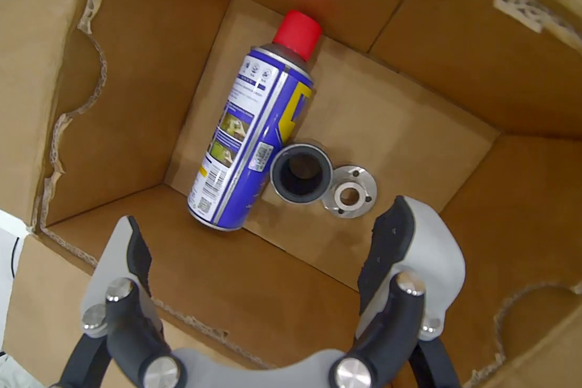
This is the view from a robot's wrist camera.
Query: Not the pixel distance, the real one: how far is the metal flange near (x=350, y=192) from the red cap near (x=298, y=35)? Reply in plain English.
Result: I get 0.153 meters.
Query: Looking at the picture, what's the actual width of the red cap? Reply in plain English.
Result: Looks like 0.032 meters.
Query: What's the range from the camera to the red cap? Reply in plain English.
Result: It's 0.194 meters away.
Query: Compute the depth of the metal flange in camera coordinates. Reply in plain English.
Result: The metal flange sits about 0.263 meters away.
